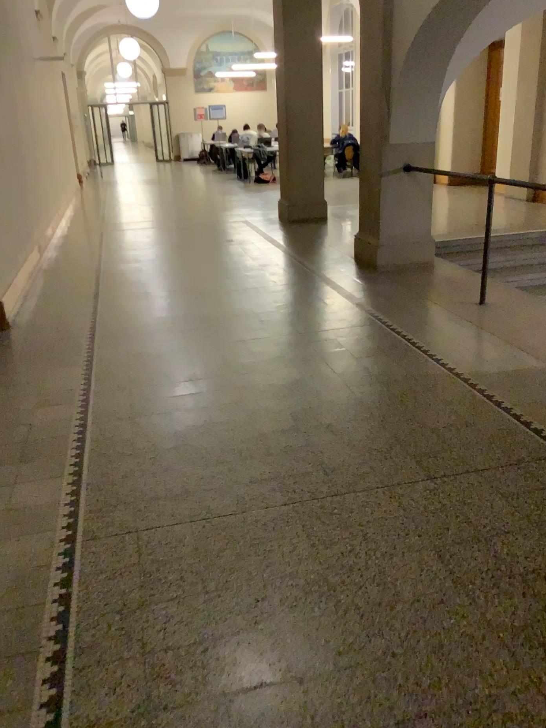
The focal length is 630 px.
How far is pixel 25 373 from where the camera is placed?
3932 millimetres

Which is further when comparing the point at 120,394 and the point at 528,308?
the point at 528,308

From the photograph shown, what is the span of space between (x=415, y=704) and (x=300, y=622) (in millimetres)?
413

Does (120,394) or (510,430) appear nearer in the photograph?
(510,430)

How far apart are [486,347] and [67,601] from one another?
292 centimetres

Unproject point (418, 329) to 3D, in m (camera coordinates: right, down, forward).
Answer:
(1.01, -0.24, 4.35)

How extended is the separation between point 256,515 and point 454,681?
958 millimetres

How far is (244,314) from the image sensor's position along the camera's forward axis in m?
4.90

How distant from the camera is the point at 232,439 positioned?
2.99 meters

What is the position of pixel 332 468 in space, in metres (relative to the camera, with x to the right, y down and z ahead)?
(0.26, 0.45, 2.71)

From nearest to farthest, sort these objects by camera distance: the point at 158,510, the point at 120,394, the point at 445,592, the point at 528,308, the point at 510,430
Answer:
1. the point at 445,592
2. the point at 158,510
3. the point at 510,430
4. the point at 120,394
5. the point at 528,308

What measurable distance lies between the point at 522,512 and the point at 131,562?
144cm

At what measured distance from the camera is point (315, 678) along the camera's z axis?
5.57ft

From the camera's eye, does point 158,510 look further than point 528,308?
No

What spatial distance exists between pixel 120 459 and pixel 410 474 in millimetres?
1295

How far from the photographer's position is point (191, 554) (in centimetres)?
222

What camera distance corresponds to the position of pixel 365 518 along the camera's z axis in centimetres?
236

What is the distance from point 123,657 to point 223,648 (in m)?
0.29

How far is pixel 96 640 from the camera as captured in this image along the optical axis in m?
1.87

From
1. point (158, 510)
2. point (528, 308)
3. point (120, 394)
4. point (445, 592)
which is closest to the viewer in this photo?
point (445, 592)

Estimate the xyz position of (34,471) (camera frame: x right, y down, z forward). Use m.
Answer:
(-1.07, 0.48, 2.82)

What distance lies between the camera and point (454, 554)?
2.15m

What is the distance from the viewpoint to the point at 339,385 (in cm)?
352
